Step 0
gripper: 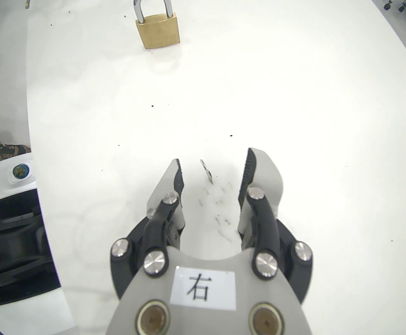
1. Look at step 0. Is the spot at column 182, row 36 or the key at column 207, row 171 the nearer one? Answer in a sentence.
The nearer one is the key at column 207, row 171.
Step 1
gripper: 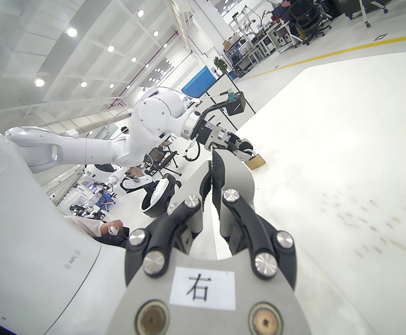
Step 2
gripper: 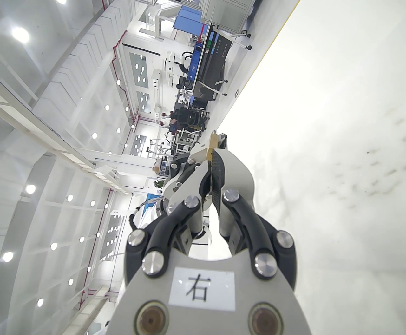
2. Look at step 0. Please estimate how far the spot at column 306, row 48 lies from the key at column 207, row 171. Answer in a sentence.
It's about 21.4 centimetres.
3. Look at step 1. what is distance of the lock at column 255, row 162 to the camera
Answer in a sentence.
I'd estimate 39.7 centimetres.
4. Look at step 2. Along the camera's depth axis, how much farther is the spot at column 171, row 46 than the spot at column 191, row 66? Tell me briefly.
Close to 256.2 centimetres.
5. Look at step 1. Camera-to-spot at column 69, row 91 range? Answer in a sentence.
It's roughly 396.1 centimetres from the lens.
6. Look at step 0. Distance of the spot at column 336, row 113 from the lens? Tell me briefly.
Estimated at 18.3 centimetres.
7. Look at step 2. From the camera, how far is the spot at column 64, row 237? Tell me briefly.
Around 381.0 centimetres.
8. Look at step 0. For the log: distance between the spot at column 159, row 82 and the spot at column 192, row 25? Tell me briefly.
Around 9.5 centimetres, point to point.
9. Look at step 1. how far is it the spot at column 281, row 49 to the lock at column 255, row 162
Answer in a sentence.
It's about 628.3 centimetres.
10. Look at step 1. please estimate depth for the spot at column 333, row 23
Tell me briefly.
Approximately 337.6 centimetres.
